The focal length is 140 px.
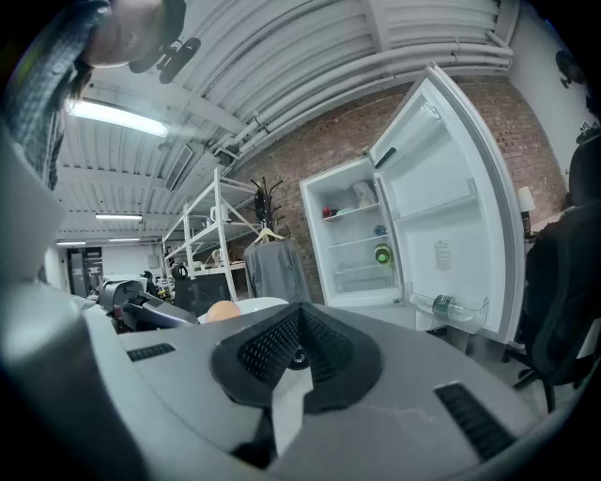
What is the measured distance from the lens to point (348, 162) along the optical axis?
75.0 centimetres

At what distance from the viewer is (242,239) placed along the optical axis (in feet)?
6.452

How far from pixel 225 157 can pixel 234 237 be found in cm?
122.4

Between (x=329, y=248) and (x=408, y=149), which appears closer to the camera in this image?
(x=408, y=149)

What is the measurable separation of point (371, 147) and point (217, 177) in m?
1.340

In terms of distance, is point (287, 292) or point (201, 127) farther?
point (201, 127)

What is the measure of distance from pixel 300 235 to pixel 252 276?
2.197 feet

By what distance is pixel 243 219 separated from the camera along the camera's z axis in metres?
1.457

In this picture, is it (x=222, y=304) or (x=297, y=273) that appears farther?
(x=297, y=273)

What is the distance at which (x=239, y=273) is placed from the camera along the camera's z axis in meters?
2.024

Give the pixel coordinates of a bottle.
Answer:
(449,306)

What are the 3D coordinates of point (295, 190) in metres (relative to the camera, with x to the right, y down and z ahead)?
(-0.084, -0.537, 1.560)

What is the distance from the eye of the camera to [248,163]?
193.8 cm

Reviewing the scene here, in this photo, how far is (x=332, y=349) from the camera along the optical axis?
2.67 inches

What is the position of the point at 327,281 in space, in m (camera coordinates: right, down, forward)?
(0.149, 0.265, 0.837)

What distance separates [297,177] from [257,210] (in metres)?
0.646

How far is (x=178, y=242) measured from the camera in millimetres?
2685

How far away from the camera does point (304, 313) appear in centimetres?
9.5
